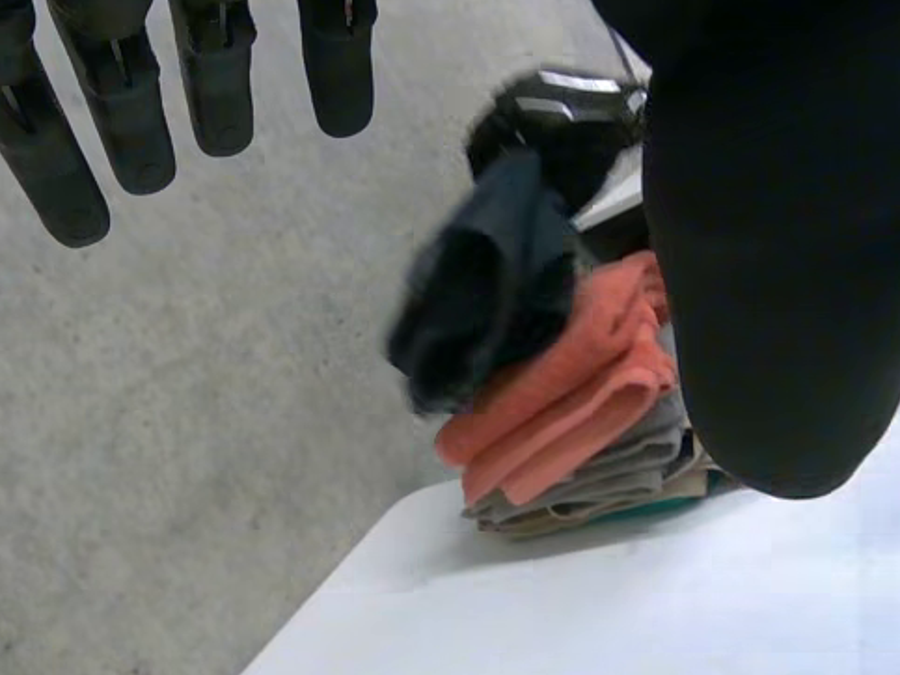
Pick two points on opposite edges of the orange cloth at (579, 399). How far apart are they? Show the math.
Actual size ≈ 8.0 cm
Opposite edges: (539, 358), (618, 438)
Apparent size = √((618 − 539)² + (438 − 358)²) = 112 px
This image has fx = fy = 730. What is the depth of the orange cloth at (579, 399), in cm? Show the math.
Depth = focal length × actual size / apparent size = 730 × 8.0 / 112 = 52.1 cm
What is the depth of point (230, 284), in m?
0.874
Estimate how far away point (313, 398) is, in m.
0.924
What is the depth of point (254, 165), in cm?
96.4
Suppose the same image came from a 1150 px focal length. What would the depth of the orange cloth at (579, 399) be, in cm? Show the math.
Depth = focal length × actual size / apparent size = 1150 × 8.0 / 112 = 82.1 cm
